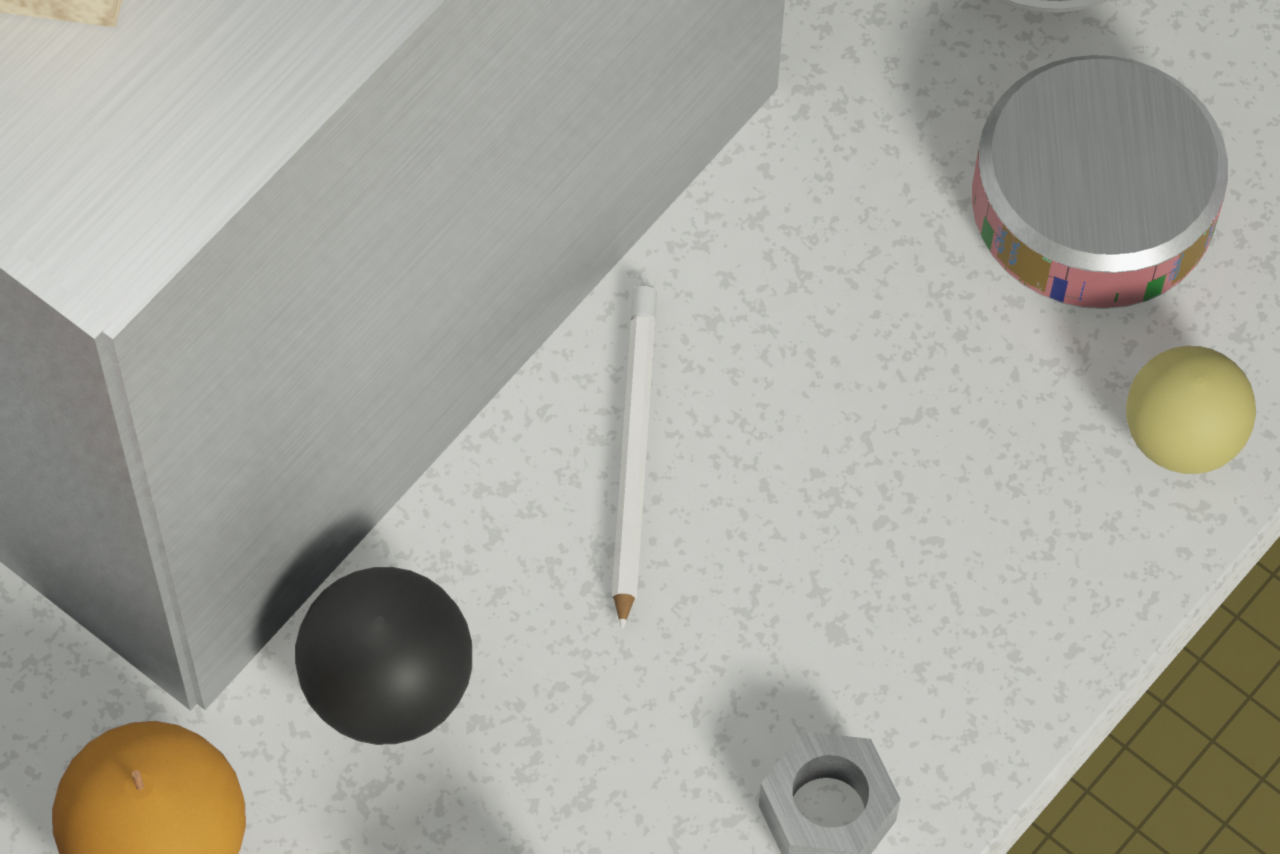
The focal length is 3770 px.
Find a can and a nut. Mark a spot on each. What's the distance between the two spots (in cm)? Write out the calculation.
Can: at (1099, 181), depth ≈ 127.5 cm
Nut: at (842, 766), depth ≈ 120.5 cm
Gap in the image plane ≈ 21.2 cm
Depth gap = 127.5 - 120.5 = 7.0 cm
Straight-line distance = √(gap in the image plane² + depth gap²) = √(21.2² + 7.0²) = 22.3 cm
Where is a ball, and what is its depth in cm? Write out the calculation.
Location: (384, 655)
Edge pixels: (295, 656), (472, 656)
Apparent span = 472 - 295 = 177 px
Physical span ≈ 5.6 cm
Distance = focal length · physical span / apparent span = 3770 · 5.6 / 177 = 119.3 cm
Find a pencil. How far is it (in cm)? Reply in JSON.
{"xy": [634, 450], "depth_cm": 125.9}
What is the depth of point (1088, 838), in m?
1.897
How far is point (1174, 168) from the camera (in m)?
1.278
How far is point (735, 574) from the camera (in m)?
1.248
